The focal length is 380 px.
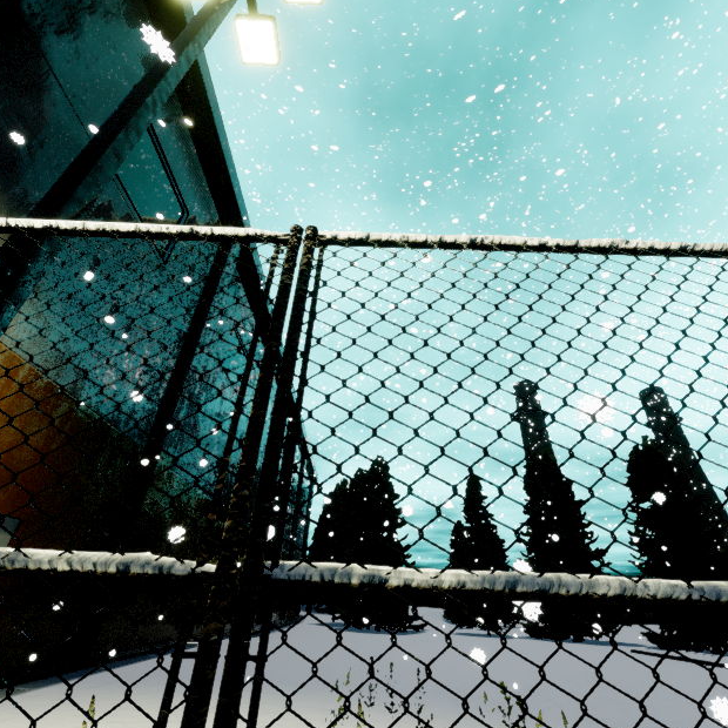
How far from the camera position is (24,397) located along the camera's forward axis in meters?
7.19

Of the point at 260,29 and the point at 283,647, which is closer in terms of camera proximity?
the point at 260,29

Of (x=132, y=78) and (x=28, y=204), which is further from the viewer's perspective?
(x=132, y=78)

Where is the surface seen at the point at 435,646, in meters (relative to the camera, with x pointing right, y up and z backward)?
(3.34, -13.30, -17.82)

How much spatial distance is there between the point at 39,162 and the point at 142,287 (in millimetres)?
3944

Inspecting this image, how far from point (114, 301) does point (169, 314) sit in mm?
2742

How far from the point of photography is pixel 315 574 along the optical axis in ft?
3.79

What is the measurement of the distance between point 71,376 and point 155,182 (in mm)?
6570

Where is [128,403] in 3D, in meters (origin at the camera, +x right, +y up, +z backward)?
(-6.54, -1.10, -10.42)

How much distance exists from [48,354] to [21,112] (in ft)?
14.8

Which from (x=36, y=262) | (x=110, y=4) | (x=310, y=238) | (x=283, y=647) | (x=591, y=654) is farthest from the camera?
(x=591, y=654)

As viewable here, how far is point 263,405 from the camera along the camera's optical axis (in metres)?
1.48

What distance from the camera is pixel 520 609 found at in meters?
1.12

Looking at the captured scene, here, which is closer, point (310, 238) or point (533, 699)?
point (310, 238)

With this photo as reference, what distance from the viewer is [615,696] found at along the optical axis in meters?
8.38

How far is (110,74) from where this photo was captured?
29.7ft

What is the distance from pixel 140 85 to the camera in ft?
11.5

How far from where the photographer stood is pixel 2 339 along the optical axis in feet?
22.0

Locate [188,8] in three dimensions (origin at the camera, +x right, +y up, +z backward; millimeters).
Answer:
(-5020, 10143, -10625)

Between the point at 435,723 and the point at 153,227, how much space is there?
752 centimetres

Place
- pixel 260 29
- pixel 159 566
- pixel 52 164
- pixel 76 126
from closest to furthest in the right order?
pixel 159 566
pixel 260 29
pixel 52 164
pixel 76 126

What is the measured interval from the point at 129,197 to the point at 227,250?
6034 millimetres

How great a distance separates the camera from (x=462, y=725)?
5734 mm
